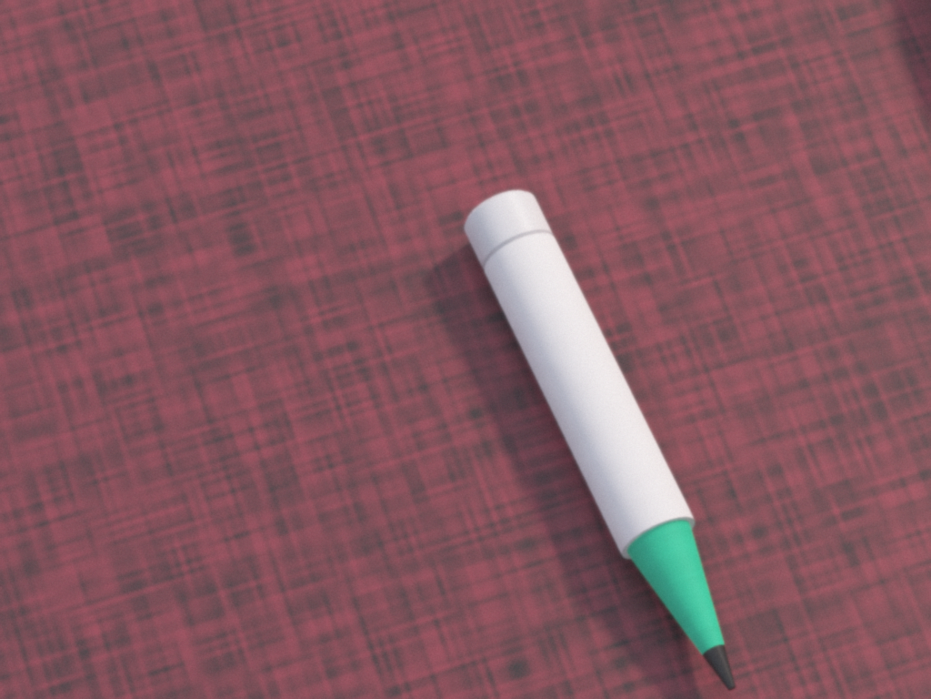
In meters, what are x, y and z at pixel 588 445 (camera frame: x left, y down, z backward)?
(-0.025, 0.020, -0.763)

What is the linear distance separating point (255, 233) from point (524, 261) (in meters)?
0.062

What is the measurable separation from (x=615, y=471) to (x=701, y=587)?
30 millimetres

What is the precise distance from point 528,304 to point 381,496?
51mm

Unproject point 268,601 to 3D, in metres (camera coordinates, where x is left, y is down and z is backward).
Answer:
(0.041, 0.052, -0.764)

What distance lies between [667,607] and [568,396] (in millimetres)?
49

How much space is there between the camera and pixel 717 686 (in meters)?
0.756

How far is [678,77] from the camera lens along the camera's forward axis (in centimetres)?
81.6

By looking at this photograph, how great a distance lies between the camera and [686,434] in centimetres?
78.0

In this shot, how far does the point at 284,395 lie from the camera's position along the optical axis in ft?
2.572

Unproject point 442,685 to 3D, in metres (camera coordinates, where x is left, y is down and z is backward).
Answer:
(0.005, 0.069, -0.756)

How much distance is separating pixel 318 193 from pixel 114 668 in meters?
0.117

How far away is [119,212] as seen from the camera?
803 mm

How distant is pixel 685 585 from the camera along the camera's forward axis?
751 mm

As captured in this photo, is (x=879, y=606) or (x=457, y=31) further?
(x=457, y=31)

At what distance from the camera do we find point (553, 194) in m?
0.804

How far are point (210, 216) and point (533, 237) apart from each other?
7.3cm

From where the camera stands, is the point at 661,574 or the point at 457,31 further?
the point at 457,31

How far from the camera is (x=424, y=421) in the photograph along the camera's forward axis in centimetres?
78.1

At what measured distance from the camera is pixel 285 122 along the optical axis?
81.2 cm
